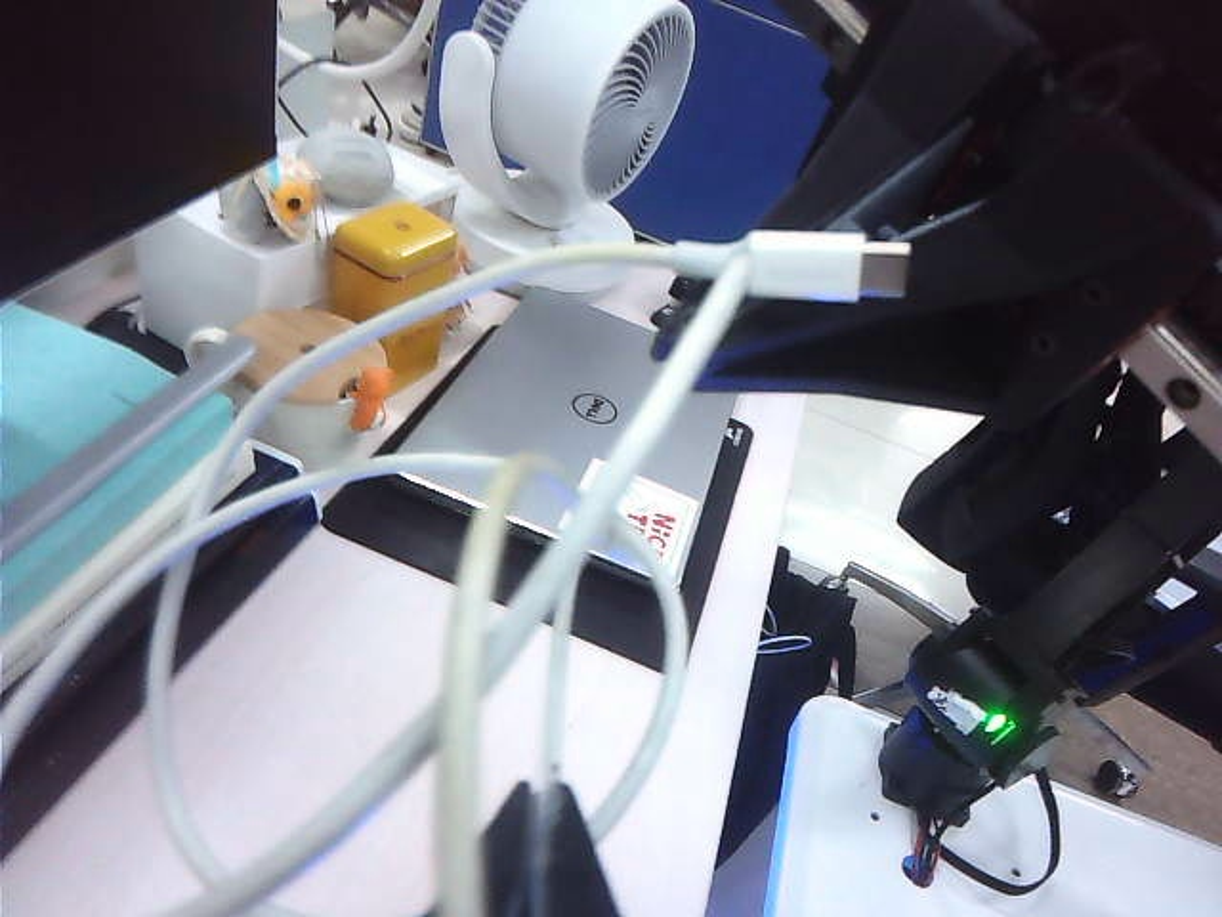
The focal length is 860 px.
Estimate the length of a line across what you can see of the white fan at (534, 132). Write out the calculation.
Physical span ≈ 21.5 cm
Edges: (445, 132), (665, 132)
Apparent span = 665 - 445 = 220 px
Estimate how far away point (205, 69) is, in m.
0.479
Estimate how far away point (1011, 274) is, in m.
0.140
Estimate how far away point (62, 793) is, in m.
0.419
